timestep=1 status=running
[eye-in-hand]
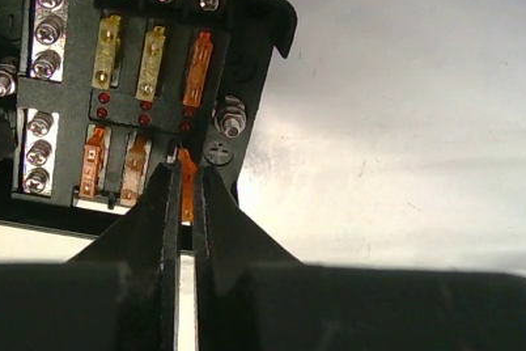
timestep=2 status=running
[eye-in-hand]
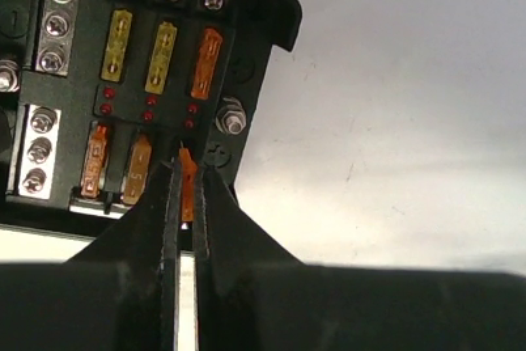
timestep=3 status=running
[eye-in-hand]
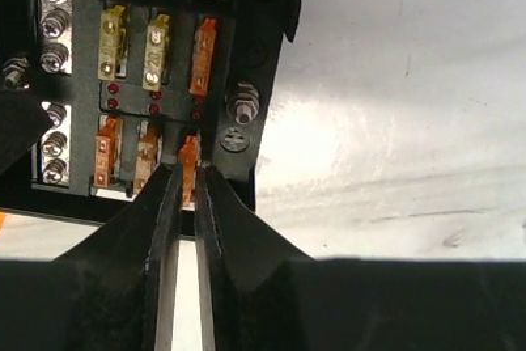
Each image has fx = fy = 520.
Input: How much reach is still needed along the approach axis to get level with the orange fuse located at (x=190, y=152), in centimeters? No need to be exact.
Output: 1
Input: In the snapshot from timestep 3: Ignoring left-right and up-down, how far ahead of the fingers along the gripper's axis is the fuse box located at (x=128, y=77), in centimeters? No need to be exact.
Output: 2
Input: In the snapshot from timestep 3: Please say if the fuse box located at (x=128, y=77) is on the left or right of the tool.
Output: left
